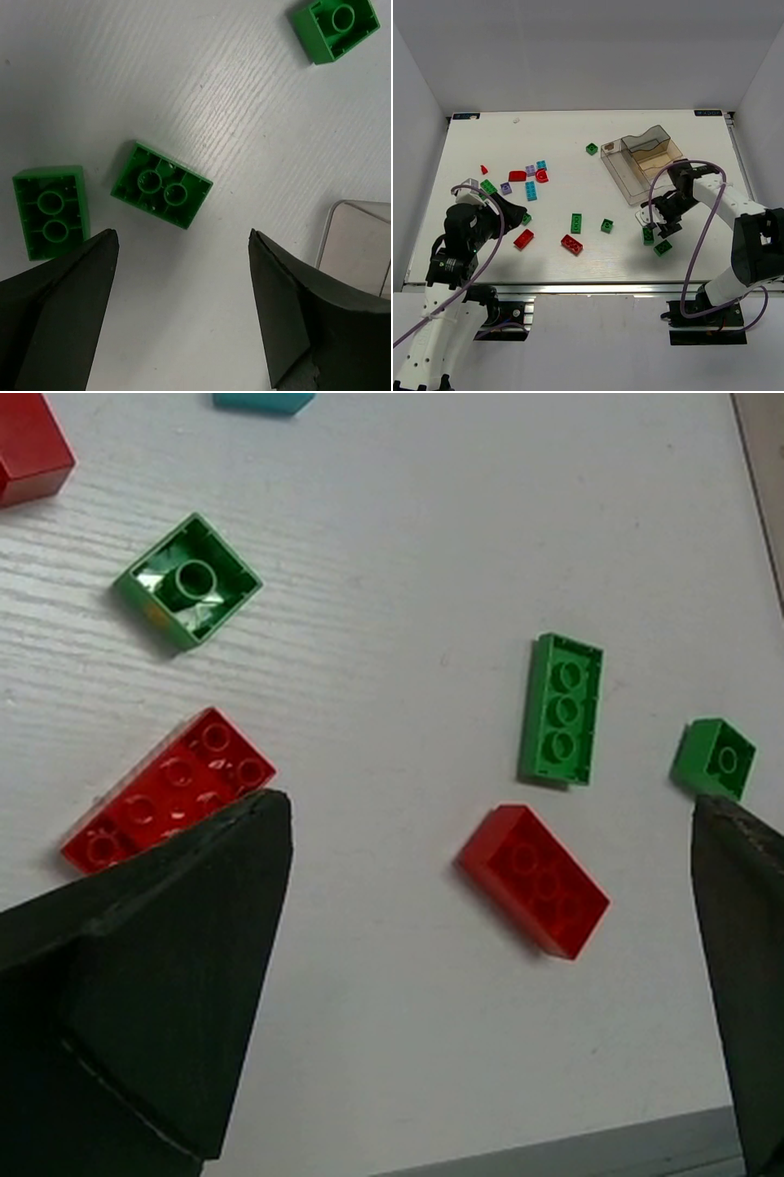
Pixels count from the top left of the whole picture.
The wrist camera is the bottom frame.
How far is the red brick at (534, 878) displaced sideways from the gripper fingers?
That's 1.2 centimeters to the right.
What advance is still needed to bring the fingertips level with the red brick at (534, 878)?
Roughly 8.9 centimeters.
